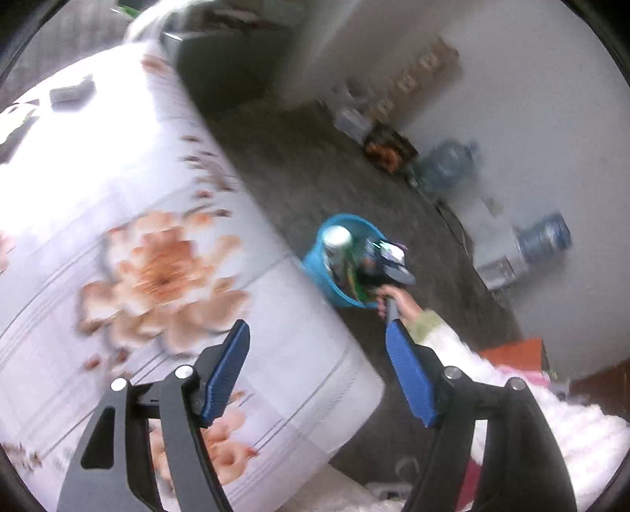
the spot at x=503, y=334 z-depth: 1370mm
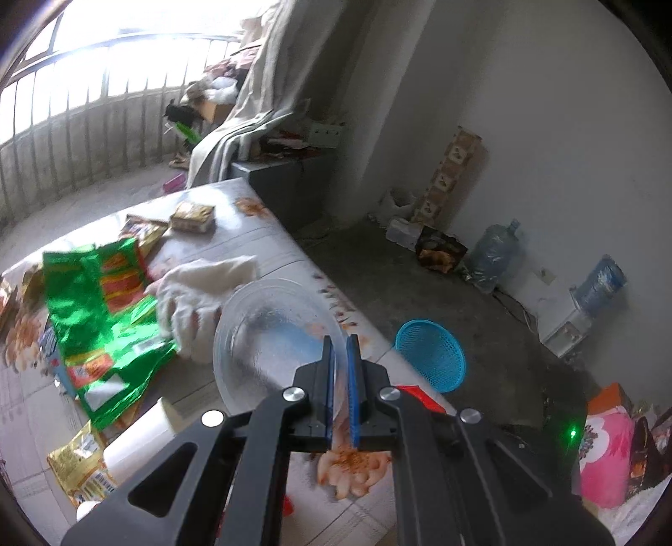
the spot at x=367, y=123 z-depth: 1071mm
